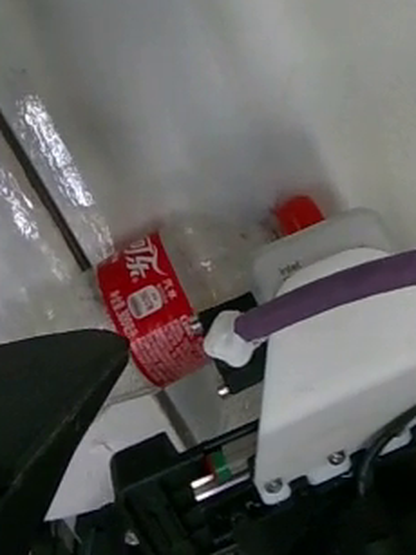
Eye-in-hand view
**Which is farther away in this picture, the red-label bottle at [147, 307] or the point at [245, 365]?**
red-label bottle at [147, 307]

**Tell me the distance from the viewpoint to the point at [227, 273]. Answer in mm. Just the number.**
301

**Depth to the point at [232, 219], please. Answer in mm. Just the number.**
322

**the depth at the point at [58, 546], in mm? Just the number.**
461

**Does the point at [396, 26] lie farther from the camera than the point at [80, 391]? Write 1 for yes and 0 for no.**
1

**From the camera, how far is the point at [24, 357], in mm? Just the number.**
133

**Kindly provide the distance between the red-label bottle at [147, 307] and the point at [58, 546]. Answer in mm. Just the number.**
238

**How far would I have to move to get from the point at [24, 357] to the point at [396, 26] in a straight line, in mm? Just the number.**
209

